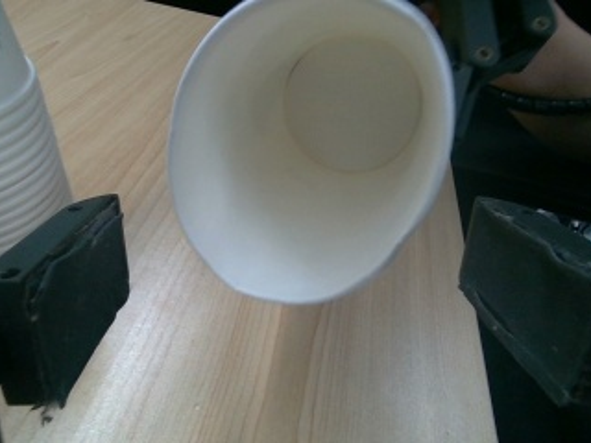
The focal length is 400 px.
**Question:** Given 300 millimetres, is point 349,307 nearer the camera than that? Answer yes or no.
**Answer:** yes

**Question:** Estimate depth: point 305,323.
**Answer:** I'd estimate 211 millimetres.

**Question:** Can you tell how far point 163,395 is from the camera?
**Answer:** Depth: 171 millimetres.

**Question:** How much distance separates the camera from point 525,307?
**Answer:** The camera is 81 millimetres from point 525,307.

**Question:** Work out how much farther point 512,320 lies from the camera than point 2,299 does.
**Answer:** Around 24 millimetres deeper.

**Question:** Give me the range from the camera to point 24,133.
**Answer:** It's roughly 147 millimetres from the lens.

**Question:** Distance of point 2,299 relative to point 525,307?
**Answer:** Roughly 94 millimetres.

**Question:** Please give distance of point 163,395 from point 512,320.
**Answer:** ~145 millimetres

